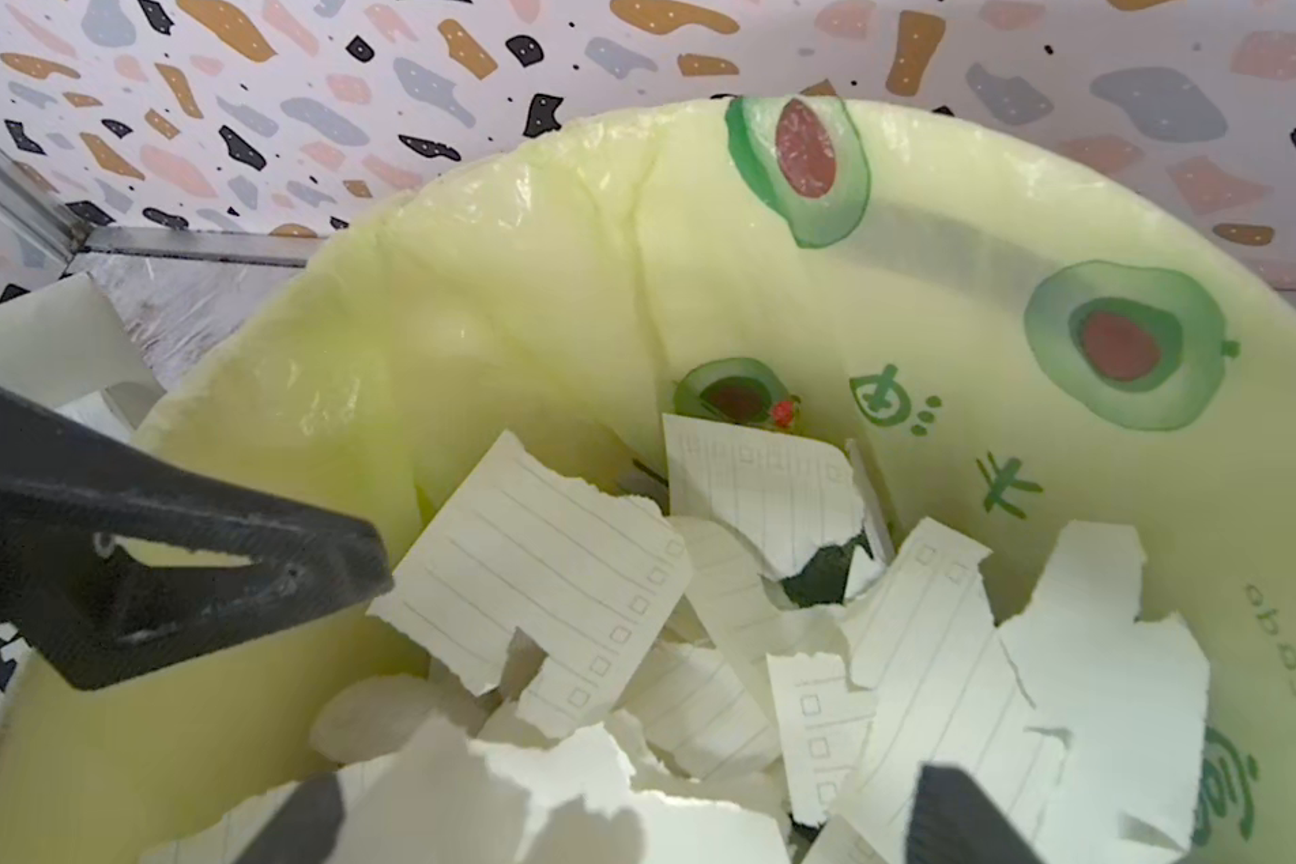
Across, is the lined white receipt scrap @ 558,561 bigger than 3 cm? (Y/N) Y
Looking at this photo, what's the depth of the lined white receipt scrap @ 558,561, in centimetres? About 25.6 cm from the camera.
